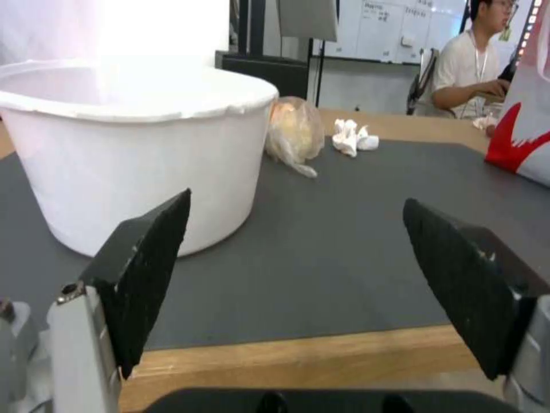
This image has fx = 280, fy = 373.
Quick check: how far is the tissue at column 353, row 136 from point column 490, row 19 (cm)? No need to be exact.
209
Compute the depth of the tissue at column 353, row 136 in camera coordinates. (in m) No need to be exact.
0.48
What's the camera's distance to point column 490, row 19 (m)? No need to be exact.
1.85
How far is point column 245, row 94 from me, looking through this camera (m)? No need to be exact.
0.31
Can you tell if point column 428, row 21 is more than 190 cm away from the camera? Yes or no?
Yes
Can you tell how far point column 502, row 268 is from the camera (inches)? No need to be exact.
3
